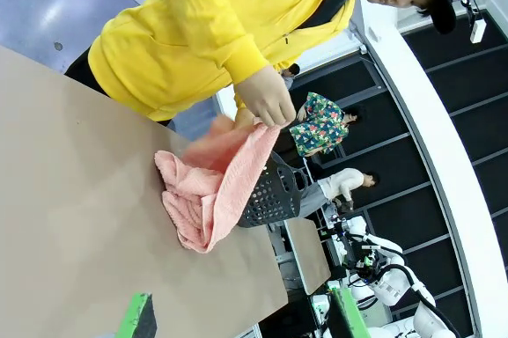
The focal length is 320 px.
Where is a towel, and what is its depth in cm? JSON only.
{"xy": [210, 182], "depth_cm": 70.2}
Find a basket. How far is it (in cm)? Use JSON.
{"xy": [275, 198], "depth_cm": 96.5}
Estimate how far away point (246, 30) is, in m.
0.66
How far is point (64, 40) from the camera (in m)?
1.72
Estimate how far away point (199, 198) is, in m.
0.70
